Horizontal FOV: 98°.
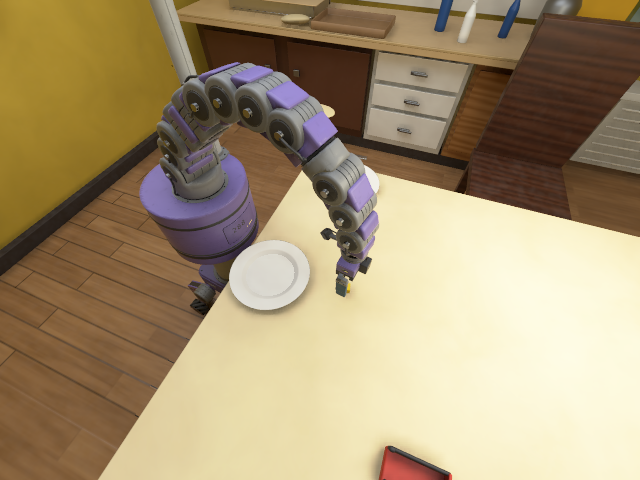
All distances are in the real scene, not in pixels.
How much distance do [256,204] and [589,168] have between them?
9.410 feet

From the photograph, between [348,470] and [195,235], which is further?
[195,235]

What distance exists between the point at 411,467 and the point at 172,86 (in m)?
3.232

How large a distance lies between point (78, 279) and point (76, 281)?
0.050 feet

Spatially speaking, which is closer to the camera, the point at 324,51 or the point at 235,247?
the point at 235,247

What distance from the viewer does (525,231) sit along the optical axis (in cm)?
102.9

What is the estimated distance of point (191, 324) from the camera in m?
1.606

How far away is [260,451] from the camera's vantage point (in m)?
0.643

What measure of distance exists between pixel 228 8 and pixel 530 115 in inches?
90.81

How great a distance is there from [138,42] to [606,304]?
3234mm

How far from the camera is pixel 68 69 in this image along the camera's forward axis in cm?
186.1

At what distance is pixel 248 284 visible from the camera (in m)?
0.894

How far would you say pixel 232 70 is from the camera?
50.7 cm

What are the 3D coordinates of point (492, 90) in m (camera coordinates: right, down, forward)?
(1.155, -1.001, 1.873)

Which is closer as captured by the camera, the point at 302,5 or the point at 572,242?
the point at 572,242

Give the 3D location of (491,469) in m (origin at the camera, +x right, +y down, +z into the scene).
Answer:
(0.383, 0.512, 0.624)

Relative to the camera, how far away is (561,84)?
1.365 metres

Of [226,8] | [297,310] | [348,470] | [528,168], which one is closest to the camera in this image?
[348,470]

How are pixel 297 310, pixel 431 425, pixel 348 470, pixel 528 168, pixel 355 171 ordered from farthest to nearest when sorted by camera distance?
pixel 528 168
pixel 297 310
pixel 431 425
pixel 348 470
pixel 355 171

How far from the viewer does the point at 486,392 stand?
715 millimetres

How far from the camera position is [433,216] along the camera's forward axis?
1073 mm

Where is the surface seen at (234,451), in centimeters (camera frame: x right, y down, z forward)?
(-19.7, 48.7, 64.3)

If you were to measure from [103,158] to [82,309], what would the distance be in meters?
1.257
